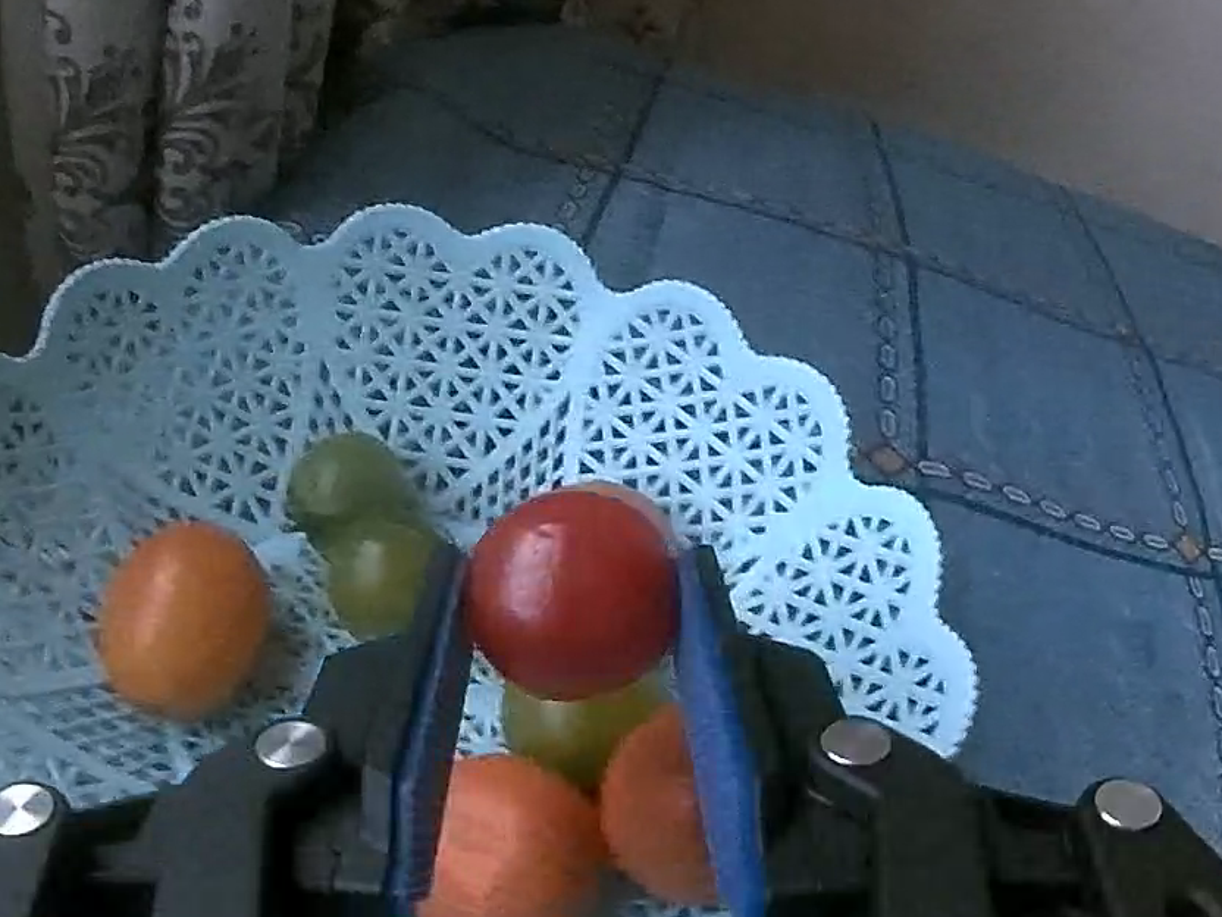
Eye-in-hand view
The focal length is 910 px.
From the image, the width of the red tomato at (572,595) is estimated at 3 centimetres.
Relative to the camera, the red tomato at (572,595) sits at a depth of 11 centimetres.
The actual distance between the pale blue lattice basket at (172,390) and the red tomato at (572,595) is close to 14 centimetres.
